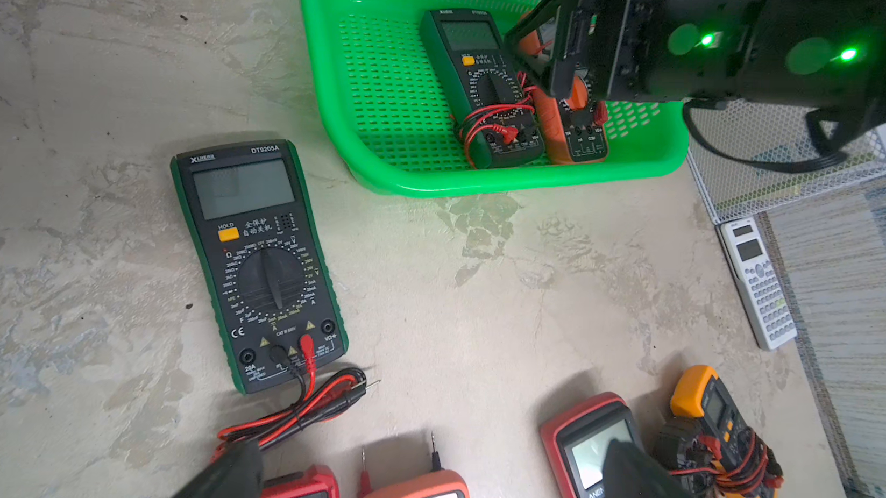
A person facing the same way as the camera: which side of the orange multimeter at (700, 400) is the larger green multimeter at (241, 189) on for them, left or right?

Left.

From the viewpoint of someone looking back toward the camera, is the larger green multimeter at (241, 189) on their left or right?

Right.

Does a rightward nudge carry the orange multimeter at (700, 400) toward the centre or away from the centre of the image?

Away from the centre.

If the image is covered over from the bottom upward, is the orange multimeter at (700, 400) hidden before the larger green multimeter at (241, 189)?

Yes.

